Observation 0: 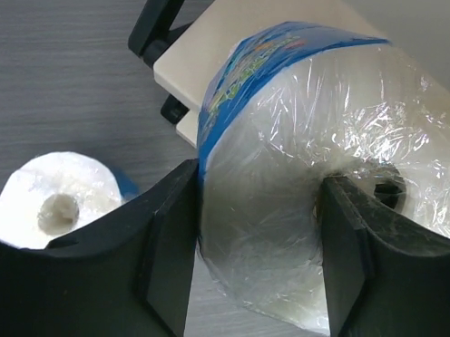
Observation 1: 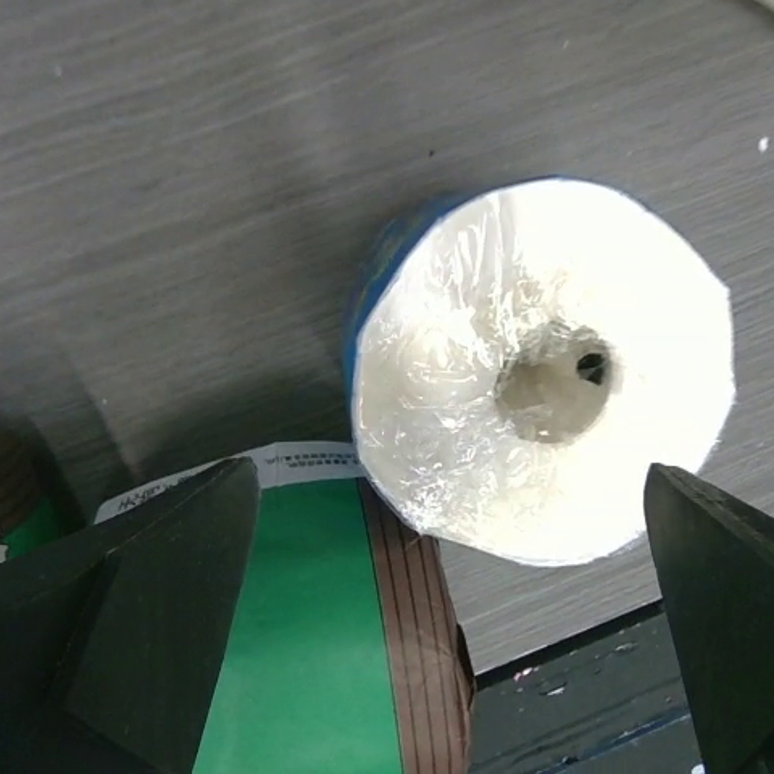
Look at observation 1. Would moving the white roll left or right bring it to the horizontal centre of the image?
Left

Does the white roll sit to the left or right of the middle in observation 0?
Left

